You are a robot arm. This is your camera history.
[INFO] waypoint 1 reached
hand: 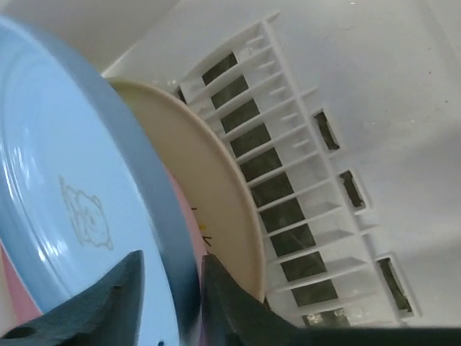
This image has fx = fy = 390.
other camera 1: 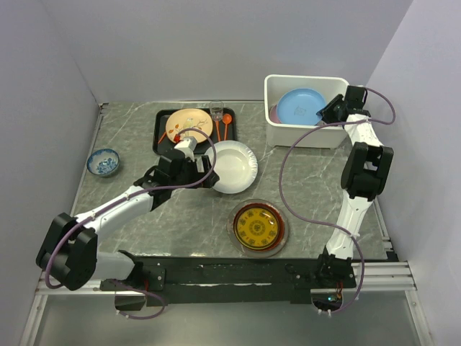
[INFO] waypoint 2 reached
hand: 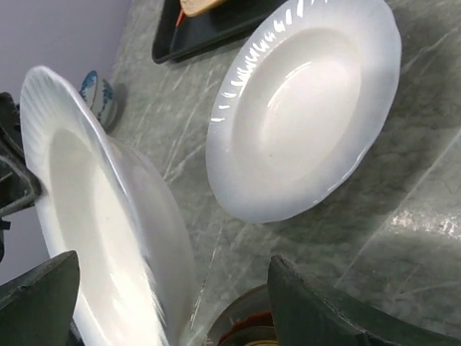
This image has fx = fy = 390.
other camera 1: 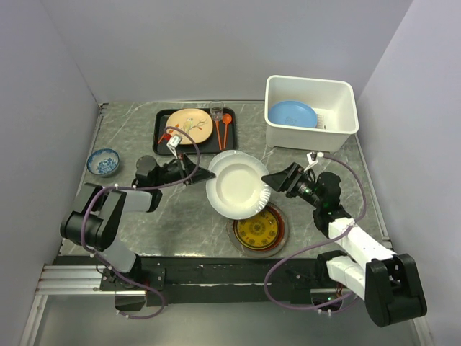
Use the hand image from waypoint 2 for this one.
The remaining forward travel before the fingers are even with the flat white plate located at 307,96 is 19.1cm.
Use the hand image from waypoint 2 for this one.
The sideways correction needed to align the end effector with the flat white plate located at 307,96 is 10.2cm to the right.
